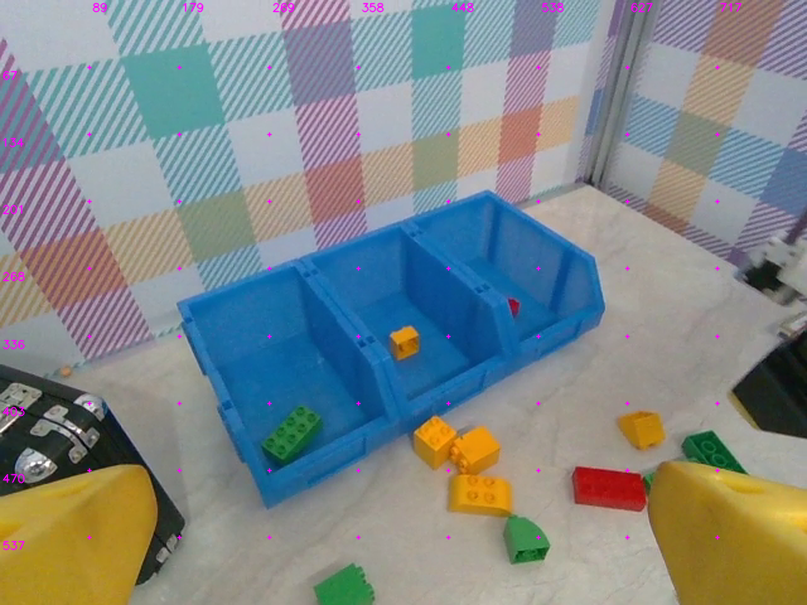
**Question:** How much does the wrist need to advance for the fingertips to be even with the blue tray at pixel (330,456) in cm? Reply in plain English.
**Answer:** Around 29.8 cm forward.

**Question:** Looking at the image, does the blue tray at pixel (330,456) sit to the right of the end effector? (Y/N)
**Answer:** N

